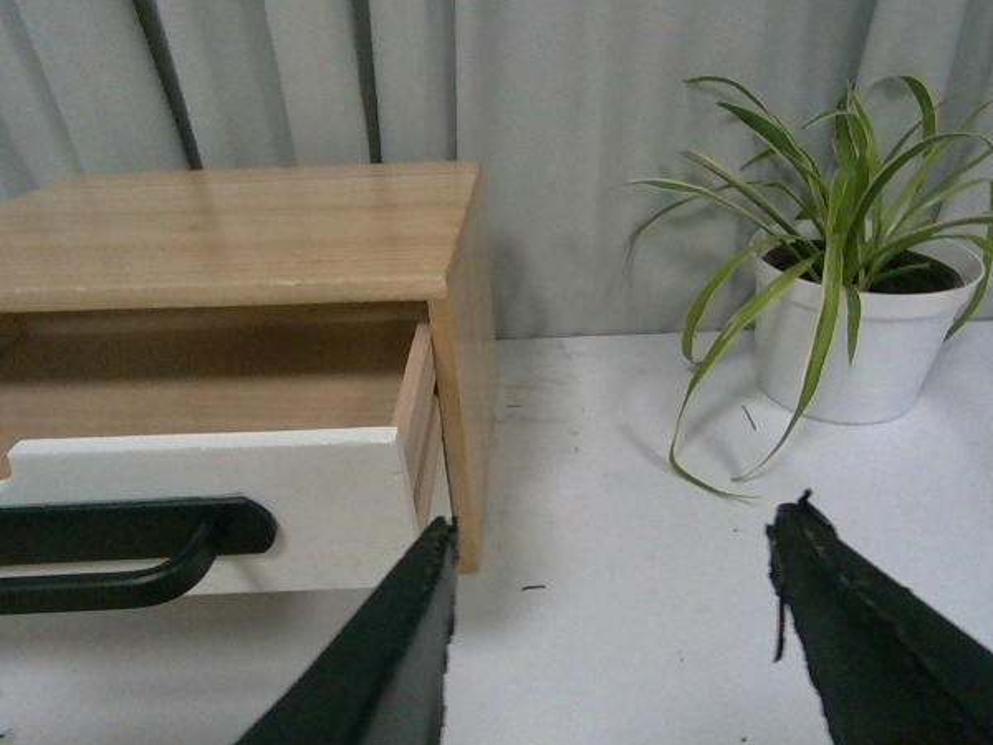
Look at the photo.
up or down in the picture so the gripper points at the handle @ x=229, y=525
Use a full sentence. Aiming the end effector at the handle @ x=229, y=525 requires, in the camera image, a move down.
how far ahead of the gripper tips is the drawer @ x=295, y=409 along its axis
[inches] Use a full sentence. Depth-wise, along the approach, the drawer @ x=295, y=409 lies in front of the fingers by 9.6 in.
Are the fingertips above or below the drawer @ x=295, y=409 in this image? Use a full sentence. In the image, the fingertips are below the drawer @ x=295, y=409.
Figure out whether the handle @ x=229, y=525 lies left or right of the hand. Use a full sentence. Horizontally, the handle @ x=229, y=525 is offset from the gripper to the left.
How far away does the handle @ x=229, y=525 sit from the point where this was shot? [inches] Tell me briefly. The camera is separated from the handle @ x=229, y=525 by 9.8 in.
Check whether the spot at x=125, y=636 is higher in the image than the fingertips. Nope.
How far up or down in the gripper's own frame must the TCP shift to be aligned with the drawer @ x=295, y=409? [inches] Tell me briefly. You'd move 5.4 in down.
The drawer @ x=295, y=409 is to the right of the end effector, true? Nope
